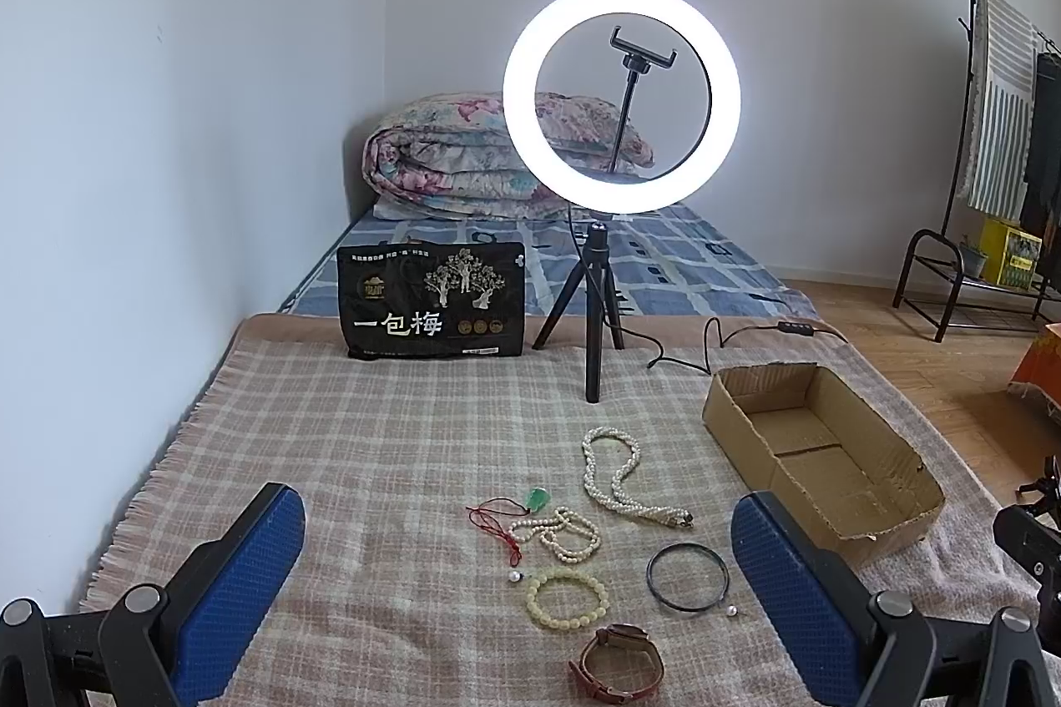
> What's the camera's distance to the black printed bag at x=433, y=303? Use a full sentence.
Relative to the camera, the black printed bag at x=433, y=303 sits at a depth of 62.7 cm.
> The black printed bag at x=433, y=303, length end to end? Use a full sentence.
Measured end to end, the black printed bag at x=433, y=303 is approximately 23.3 cm.
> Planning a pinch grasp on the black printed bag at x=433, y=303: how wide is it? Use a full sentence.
The black printed bag at x=433, y=303 is approximately 14.5 cm in width.
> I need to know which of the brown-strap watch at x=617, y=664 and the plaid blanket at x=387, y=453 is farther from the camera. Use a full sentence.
Comparing the brown-strap watch at x=617, y=664 with the plaid blanket at x=387, y=453, the object at greater depth is the plaid blanket.
